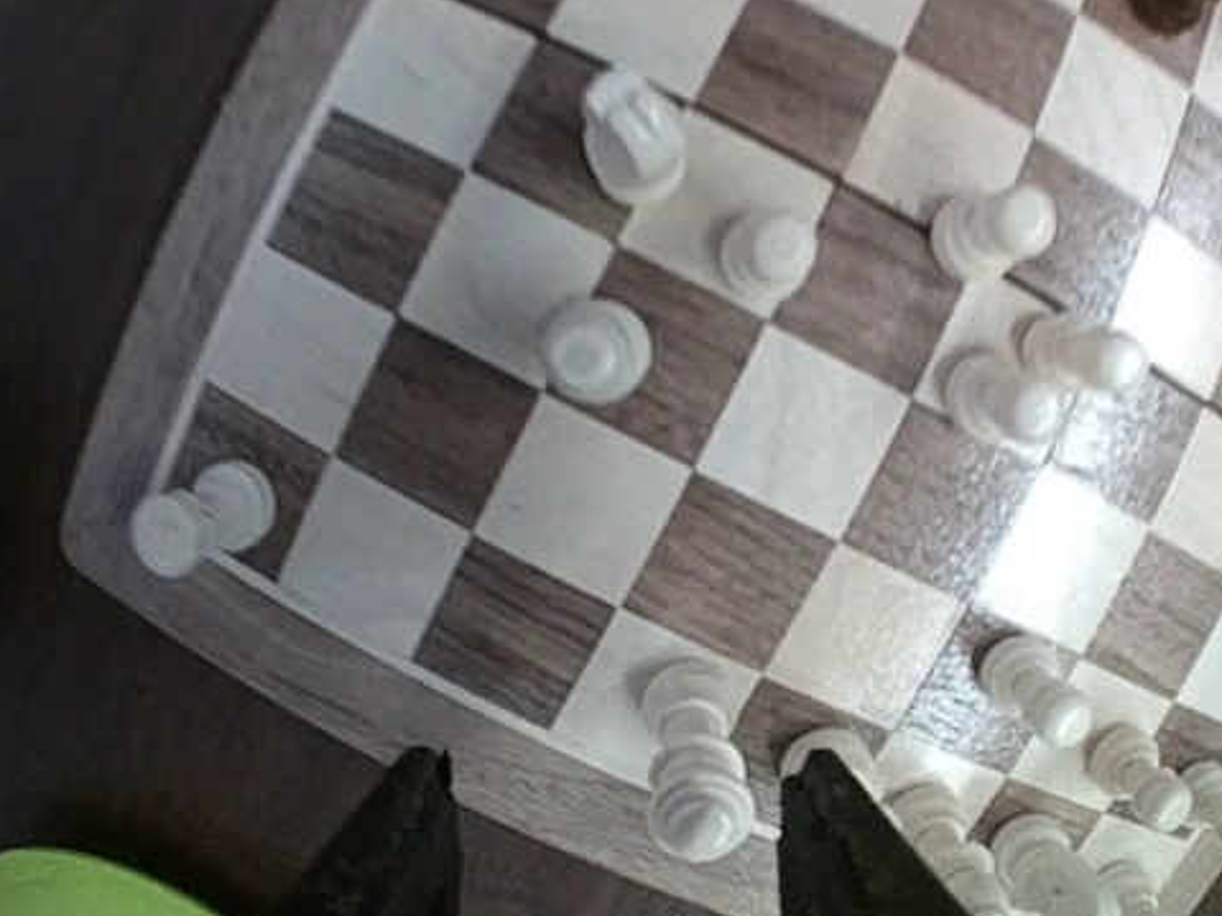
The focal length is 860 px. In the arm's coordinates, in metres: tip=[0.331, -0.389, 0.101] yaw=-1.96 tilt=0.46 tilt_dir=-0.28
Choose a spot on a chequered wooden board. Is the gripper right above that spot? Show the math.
Chequered wooden board: at (873, 47)
Going straight down, the gripper lands at: (637, 640)
Gap right in the image ≈ 0.045 m
Gap up in the image ≈ 0.112 m
Image right, in the arm's axes = (cos(yaw), sin(yaw)) = (cos(-1.96), sin(-1.96)) = (-0.379, -0.925)
Image up, in the arm's axes = (-sin(yaw), cos(yaw)) = (0.925, -0.379)
Move = gap right × image right + gap up × image up = 0.045 × (-0.379, -0.925) + 0.112 × (0.925, -0.379) = (0.087, -0.084) m
Goal = tip + move = (0.331, -0.389) + (0.087, -0.084) = (0.418, -0.473) m
Length of the move = √(0.087² + (-0.084)²) = 0.121 m
Lined up (within 0.02 m)? 0.121 ≥ 0.02, so no
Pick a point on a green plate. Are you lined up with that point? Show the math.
Green plate: at (21, 889)
Going straight down, the gripper lands at: (637, 640)
Gap right in the image ≈ -0.177 m
Gap up in the image ≈ -0.103 m
Image right, in the arm's axes = (cos(yaw), sin(yaw)) = (cos(-1.96), sin(-1.96)) = (-0.379, -0.925)
Image up, in the arm's axes = (-sin(yaw), cos(yaw)) = (0.925, -0.379)
Move = gap right × image right + gap up × image up = -0.177 × (-0.379, -0.925) + (-0.103) × (0.925, -0.379) = (-0.028, 0.203) m
Goal = tip + move = (0.331, -0.389) + (-0.028, 0.203) = (0.303, -0.186) m
Length of the move = √((-0.028)² + 0.203²) = 0.205 m
Lined up (within 0.02 m)? 0.205 ≥ 0.02, so no
